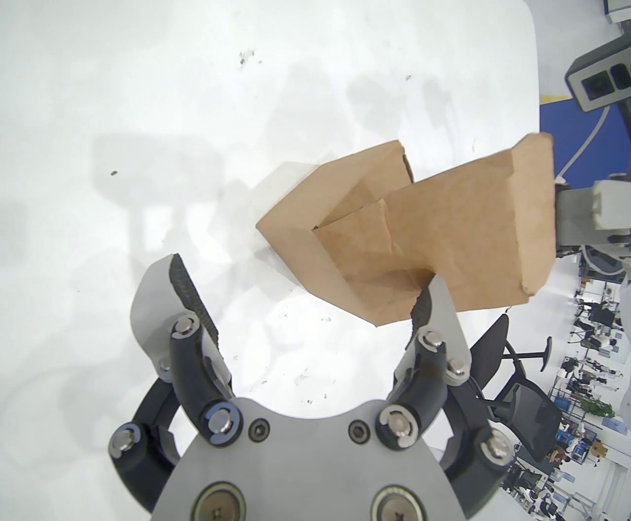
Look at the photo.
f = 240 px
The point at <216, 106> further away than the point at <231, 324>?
no
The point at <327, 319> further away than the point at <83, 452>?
yes
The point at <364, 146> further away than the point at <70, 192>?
yes
